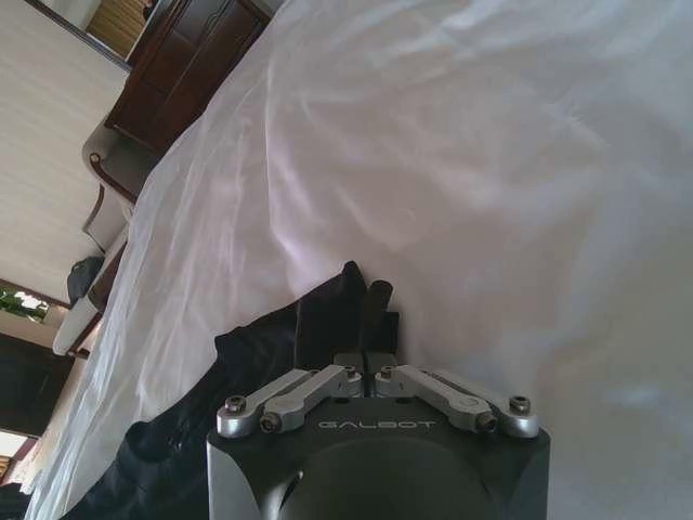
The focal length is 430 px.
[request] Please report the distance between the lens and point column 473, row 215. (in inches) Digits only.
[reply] 9.9
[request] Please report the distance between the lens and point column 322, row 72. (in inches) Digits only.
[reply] 21.0
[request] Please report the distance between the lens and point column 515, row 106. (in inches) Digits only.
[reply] 10.3
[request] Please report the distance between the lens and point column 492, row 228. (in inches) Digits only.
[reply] 9.3
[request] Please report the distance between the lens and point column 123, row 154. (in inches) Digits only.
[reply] 108.9
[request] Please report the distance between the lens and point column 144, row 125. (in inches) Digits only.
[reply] 106.0
